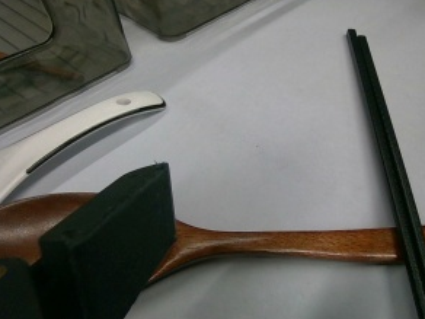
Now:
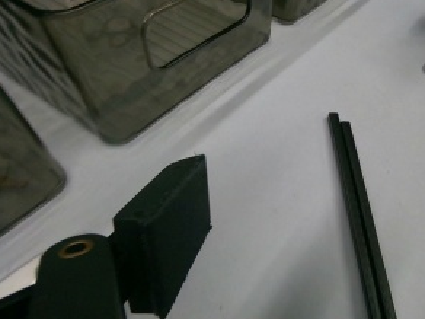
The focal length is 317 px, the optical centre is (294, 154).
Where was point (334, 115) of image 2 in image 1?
[352, 31]
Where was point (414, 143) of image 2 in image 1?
[422, 58]
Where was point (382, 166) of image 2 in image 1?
[392, 71]
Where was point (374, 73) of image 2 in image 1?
[389, 8]
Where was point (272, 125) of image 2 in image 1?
[298, 37]
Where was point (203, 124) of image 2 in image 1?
[239, 32]
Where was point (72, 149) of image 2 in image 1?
[133, 41]
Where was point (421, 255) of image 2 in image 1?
[424, 130]
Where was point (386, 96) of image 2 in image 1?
[398, 25]
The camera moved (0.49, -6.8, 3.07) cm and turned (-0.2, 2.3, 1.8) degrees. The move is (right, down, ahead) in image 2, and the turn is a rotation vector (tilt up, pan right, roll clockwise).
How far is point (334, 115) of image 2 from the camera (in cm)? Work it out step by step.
In image 1: (352, 31)
Lens distortion: small
With the camera's turn undone = (352, 31) rotated by (0.2, -2.3, -1.8) degrees = (335, 29)
Disparity in y = 29 − 115 = -86 px
Pixels from centre = 29 − 154 = -125 px
Depth = (focal length × move down − pixels from centre × move ahead) / disparity = (317 × (-6.8) − (-125) × 3.07) / (-86) = (-2155.6 − (-383.75)) / (-86) = -1771.85 / (-86) = 20.6 cm
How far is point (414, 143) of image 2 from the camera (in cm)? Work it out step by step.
In image 1: (422, 58)
Lens distortion: small
With the camera's turn undone = (422, 58) rotated by (0.2, -2.3, -1.8) degrees = (405, 55)
Disparity in y = 55 − 143 = -88 px
Pixels from centre = 55 − 154 = -99 px
Depth = (focal length × move down − pixels from centre × move ahead) / disparity = (317 × (-6.8) − (-99) × 3.07) / (-88) = (-2155.6 − (-303.93)) / (-88) = -1851.67 / (-88) = 21.0 cm
